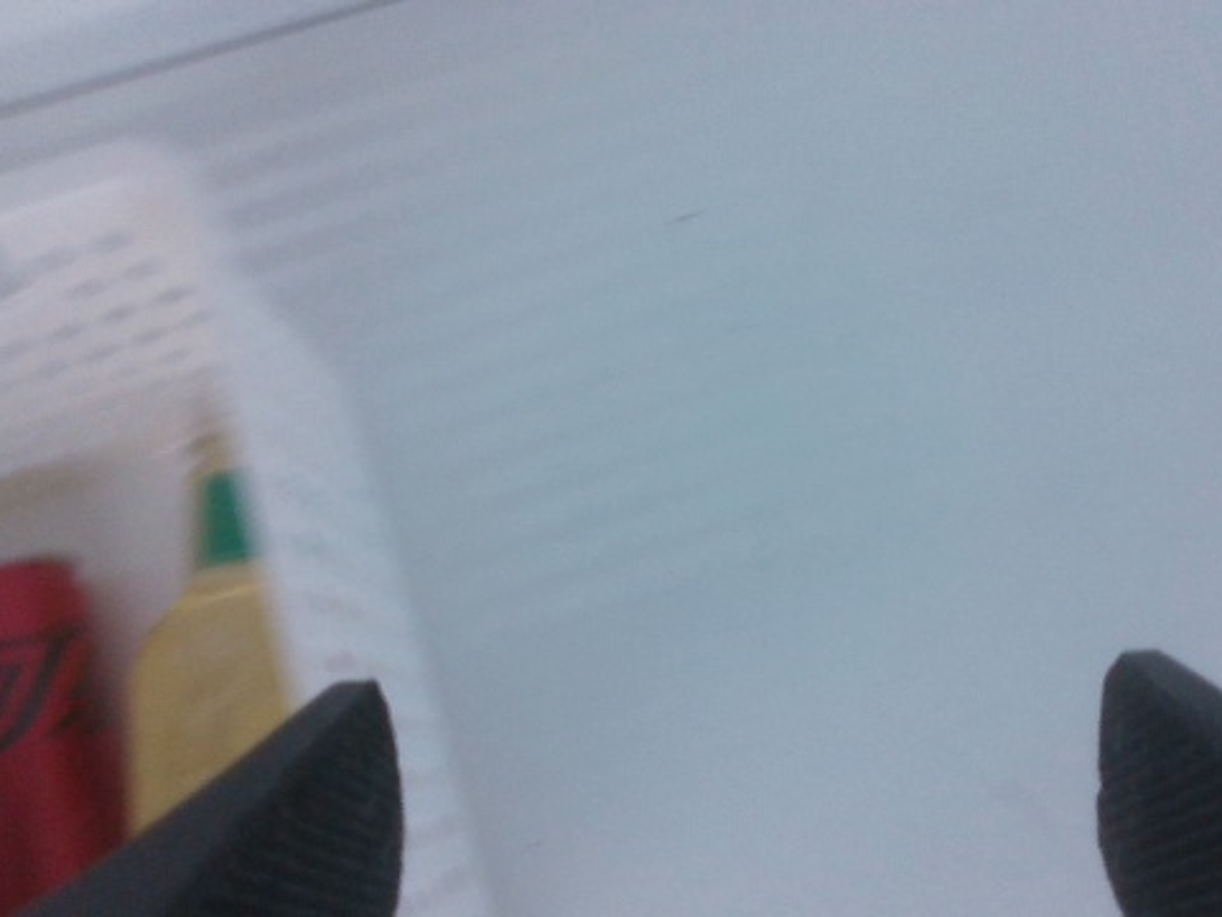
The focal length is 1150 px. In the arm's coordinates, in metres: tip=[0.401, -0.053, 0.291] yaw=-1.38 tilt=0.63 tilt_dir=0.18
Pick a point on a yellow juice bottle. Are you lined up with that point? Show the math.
Yellow juice bottle: pixel (199, 701)
Where the gripper would land if lowered straight down: (748, 764)
Gap right in the image ≈ -0.154 m
Gap up in the image ≈ 0.023 m
Image right, in the arm's axes = (cos(yaw), sin(yaw)) = (cos(-1.38), sin(-1.38)) = (0.190, -0.982)
Image up, in the arm's axes = (-sin(yaw), cos(yaw)) = (0.982, 0.190)
Move = gap right · image right + gap up · image up = -0.154 · (0.190, -0.982) + 0.023 · (0.982, 0.190) = (-0.007, 0.156) m
New position = tip + move = (0.401, -0.053) + (-0.007, 0.156) = (0.394, 0.103) m
Distance to move = √((-0.007)² + 0.156²) = 0.156 m
Lined up (within 0.02 m)? 0.156 ≥ 0.02, so no
